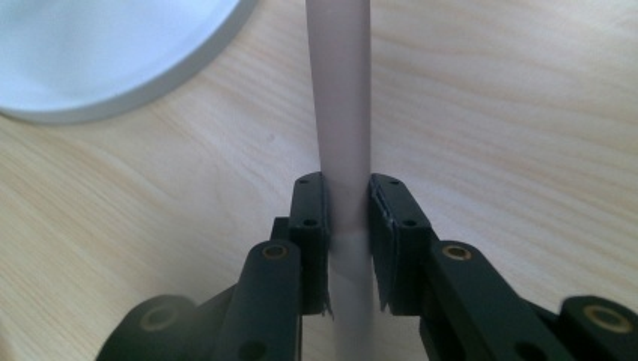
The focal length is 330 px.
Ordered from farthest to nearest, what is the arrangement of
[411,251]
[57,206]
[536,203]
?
1. [57,206]
2. [536,203]
3. [411,251]

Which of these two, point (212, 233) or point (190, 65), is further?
point (190, 65)

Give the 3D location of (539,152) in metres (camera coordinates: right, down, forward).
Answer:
(0.097, -0.012, 0.142)

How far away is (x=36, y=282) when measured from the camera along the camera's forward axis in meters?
0.150

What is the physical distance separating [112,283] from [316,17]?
5.67 inches

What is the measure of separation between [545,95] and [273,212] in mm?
136

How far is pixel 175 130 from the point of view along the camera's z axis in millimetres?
166

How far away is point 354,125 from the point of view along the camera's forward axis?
79 millimetres

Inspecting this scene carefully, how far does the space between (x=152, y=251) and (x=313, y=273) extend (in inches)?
4.16

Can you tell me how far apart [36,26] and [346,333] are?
233 mm

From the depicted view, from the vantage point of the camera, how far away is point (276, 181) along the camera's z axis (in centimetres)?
15.2

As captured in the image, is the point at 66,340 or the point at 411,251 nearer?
the point at 411,251

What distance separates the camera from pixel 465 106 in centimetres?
15.3

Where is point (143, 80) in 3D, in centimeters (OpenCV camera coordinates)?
(-8.8, -5.0, 16.3)

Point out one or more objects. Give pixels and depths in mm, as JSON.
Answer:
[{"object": "utensil", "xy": [342, 113], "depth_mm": 78}]

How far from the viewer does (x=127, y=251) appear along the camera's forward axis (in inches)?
5.89

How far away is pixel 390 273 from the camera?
7.6 cm

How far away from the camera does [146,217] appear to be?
154mm
